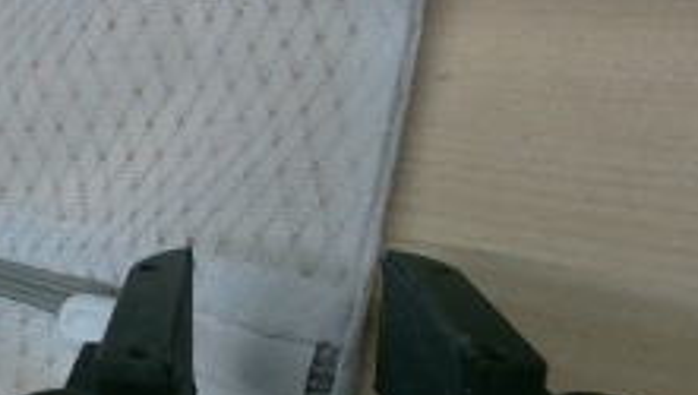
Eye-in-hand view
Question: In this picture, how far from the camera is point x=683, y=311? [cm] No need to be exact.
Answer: About 11 cm from the camera.

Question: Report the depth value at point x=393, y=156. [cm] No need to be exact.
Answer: Its depth is about 13 cm.

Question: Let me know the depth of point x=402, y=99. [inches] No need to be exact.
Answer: Around 5 in.

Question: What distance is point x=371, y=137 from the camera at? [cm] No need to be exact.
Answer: I'd say 13 cm.

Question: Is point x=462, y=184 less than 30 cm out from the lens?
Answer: Yes.

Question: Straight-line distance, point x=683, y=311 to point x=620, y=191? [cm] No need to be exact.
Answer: Around 2 cm.

